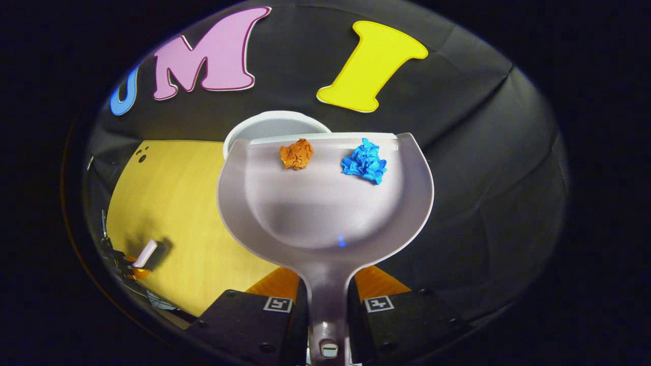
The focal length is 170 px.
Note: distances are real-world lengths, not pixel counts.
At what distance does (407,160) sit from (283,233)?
160 millimetres

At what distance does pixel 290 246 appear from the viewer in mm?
141

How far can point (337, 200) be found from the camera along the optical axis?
0.533ft

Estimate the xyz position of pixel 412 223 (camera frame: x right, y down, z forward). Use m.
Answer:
(0.076, 0.037, 0.125)

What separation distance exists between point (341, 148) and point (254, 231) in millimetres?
133

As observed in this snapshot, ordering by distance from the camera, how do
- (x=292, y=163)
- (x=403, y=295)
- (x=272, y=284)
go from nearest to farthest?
(x=403, y=295)
(x=272, y=284)
(x=292, y=163)

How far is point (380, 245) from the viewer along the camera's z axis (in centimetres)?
12.8

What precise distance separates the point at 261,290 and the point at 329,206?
0.352ft

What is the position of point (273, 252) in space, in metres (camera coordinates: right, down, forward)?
(-0.045, 0.063, 0.121)

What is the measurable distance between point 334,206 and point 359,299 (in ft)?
0.34

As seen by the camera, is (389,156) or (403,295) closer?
(403,295)

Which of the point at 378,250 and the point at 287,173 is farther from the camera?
the point at 287,173

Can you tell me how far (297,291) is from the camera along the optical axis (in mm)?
83

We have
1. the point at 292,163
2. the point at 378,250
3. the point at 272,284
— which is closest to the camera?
the point at 272,284

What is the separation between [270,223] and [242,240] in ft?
0.14

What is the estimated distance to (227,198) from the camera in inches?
5.36

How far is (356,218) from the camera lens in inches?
6.15

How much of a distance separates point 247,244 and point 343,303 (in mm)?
88

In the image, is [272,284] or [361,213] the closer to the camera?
[272,284]

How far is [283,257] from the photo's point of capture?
11.8cm

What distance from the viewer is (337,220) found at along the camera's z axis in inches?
6.13

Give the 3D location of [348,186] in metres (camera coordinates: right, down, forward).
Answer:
(0.023, 0.000, 0.166)

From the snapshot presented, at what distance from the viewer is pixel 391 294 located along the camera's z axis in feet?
0.24
